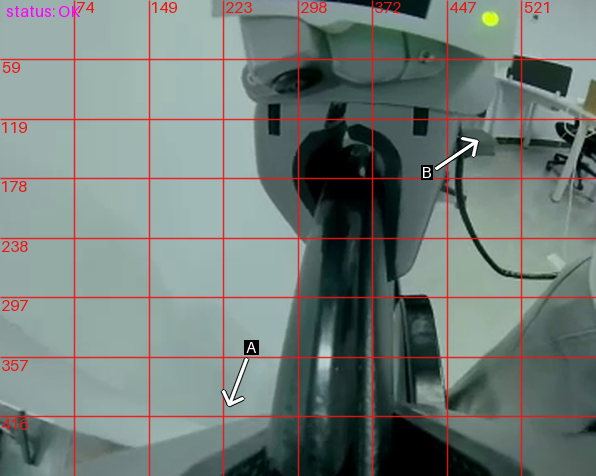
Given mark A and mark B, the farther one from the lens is mark B.
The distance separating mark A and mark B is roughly 2.76 metres.
